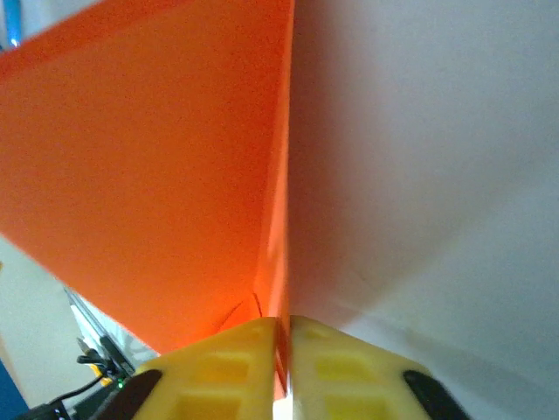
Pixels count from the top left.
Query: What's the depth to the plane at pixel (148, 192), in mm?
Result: about 84 millimetres
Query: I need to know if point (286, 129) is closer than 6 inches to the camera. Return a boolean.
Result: true
